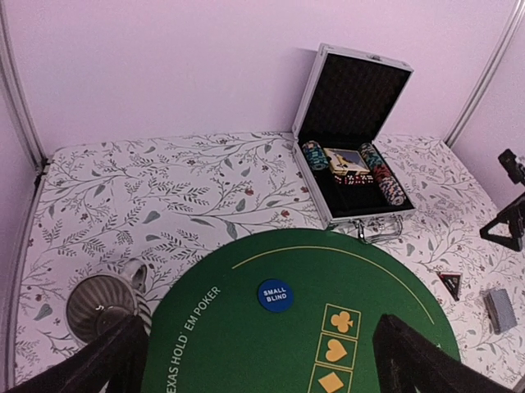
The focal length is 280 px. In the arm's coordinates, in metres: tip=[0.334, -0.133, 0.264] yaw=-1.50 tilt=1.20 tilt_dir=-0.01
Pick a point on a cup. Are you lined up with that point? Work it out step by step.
Cup: at (102, 298)
Going straight down, the gripper lands at: (220, 381)
Error right in the picture ≈ -0.151 m
Error up in the picture ≈ 0.075 m
Picture right, in the arm's axes = (cos(yaw), sin(yaw)) = (cos(-1.50), sin(-1.50)) = (0.071, -0.997)
Picture up, in the arm's axes = (-sin(yaw), cos(yaw)) = (0.997, 0.071)
Move = error right * picture right + error up * picture up = -0.151 * (0.071, -0.997) + 0.075 * (0.997, 0.071) = (0.064, 0.156) m
Goal = tip + move = (0.334, -0.133) + (0.064, 0.156) = (0.398, 0.023) m
Length of the move = sqrt(0.064^2 + 0.156^2) = 0.169 m
Lined up (within 0.02 m)? 0.169 >= 0.02, so no
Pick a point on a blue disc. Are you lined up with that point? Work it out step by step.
Blue disc: at (274, 294)
Going straight down, the gripper lands at: (220, 381)
Error right in the picture ≈ 0.067 m
Error up in the picture ≈ 0.122 m
Picture right, in the arm's axes = (cos(yaw), sin(yaw)) = (cos(-1.50), sin(-1.50)) = (0.071, -0.997)
Picture up, in the arm's axes = (-sin(yaw), cos(yaw)) = (0.997, 0.071)
Move = error right * picture right + error up * picture up = 0.067 * (0.071, -0.997) + 0.122 * (0.997, 0.071) = (0.126, -0.058) m
Goal = tip + move = (0.334, -0.133) + (0.126, -0.058) = (0.460, -0.191) m
Length of the move = sqrt(0.126^2 + (-0.058)^2) = 0.139 m
Lined up (within 0.02 m)? 0.139 >= 0.02, so no
